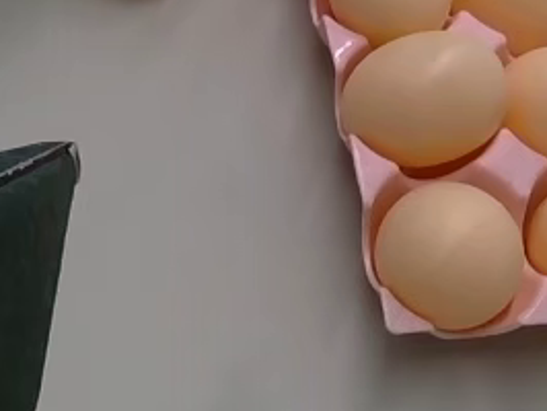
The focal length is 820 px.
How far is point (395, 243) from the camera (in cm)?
21.1
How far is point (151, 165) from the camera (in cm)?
25.3
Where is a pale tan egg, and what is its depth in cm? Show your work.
Location: (449, 255)
Edge pixels: (398, 201), (505, 307)
Size in pixels = sqrt((505 - 398)**2 + (307 - 201)**2) = 151 px
Actual size ~ 3.9 cm
Distance from the camera = focal length * actual size / size in pixels = 820 * 3.9 / 151 = 21.2 cm
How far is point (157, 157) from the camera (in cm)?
25.5
